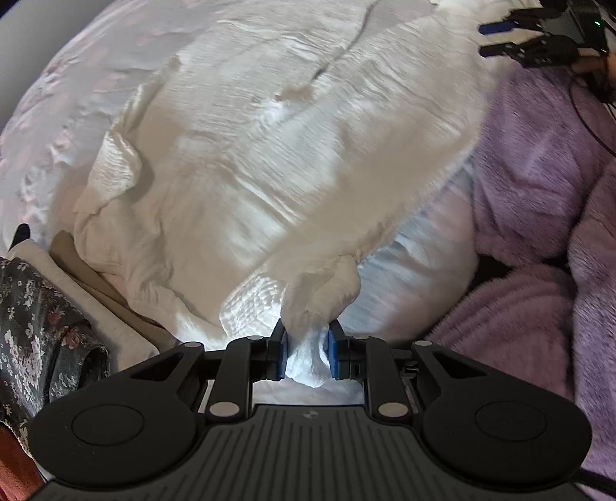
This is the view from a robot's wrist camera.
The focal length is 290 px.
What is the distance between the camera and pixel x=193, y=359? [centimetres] 8.3 centimetres
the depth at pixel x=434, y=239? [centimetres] 31.0 centimetres
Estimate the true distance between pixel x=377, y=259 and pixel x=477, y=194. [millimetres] 148 millimetres
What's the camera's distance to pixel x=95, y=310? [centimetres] 24.9 centimetres
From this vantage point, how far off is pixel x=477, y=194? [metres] 0.291 metres
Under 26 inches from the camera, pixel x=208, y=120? yes
